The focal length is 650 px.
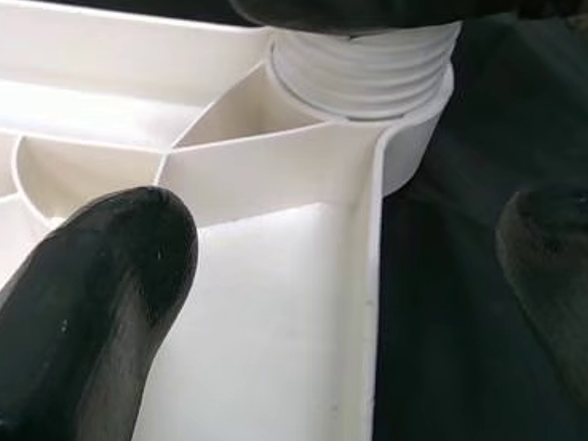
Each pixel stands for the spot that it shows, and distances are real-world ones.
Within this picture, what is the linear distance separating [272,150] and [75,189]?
56mm

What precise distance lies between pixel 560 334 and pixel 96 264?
5.8 centimetres

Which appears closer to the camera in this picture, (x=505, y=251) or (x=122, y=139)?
(x=505, y=251)

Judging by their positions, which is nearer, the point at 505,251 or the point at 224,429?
the point at 505,251

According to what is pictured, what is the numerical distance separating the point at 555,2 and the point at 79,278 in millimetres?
112

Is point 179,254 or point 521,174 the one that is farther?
point 521,174

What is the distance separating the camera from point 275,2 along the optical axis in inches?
5.45

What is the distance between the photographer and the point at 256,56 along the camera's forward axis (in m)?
0.211

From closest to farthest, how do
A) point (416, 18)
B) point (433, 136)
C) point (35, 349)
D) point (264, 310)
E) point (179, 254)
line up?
point (35, 349) → point (179, 254) → point (416, 18) → point (264, 310) → point (433, 136)

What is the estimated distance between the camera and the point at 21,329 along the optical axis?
0.063 metres

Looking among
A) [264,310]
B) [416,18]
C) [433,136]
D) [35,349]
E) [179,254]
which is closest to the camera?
[35,349]

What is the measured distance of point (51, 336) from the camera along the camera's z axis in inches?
2.48

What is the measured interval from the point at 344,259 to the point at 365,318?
3.2 centimetres

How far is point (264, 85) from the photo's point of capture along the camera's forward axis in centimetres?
20.1

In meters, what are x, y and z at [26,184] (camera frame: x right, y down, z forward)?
(-0.073, -0.010, 0.177)

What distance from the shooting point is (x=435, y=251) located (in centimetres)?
22.1

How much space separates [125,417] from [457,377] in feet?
0.453

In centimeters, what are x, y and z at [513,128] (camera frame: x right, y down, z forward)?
(8.8, -3.7, 25.8)

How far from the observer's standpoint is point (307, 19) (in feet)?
0.458

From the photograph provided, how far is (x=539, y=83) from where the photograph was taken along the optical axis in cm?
27.7

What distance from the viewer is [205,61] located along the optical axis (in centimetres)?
21.5

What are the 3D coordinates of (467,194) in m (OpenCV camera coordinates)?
(0.063, -0.010, 0.238)

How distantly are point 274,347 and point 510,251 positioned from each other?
3.53 inches
